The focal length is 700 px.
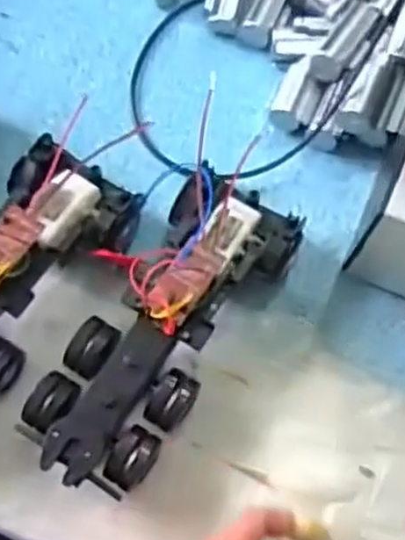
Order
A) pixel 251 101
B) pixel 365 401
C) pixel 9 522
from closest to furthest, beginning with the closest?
1. pixel 9 522
2. pixel 365 401
3. pixel 251 101

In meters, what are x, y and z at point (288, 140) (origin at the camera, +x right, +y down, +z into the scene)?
(0.054, -0.081, 0.457)

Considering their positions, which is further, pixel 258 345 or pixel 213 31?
pixel 213 31

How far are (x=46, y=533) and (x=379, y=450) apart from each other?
190mm

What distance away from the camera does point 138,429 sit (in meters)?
0.36

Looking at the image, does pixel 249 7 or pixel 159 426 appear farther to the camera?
pixel 249 7

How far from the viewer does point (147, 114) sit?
0.46m

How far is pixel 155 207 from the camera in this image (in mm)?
424

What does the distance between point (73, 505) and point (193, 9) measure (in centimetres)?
33.5

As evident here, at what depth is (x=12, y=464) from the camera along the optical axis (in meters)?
0.37

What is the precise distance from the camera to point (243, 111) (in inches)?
18.48

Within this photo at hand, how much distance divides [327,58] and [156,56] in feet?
0.38

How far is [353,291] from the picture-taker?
42.4 centimetres

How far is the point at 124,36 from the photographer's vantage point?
48.6 centimetres

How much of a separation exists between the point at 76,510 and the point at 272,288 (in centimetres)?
17.3

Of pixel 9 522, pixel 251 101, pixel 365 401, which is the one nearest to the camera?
pixel 9 522

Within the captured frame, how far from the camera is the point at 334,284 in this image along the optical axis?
0.43 m

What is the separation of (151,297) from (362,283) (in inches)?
5.52

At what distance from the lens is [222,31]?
0.48 metres

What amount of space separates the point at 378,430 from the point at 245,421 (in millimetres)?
75

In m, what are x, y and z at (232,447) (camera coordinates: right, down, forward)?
(0.016, 0.098, 0.379)

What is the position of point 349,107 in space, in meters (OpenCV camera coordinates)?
(0.086, -0.094, 0.428)
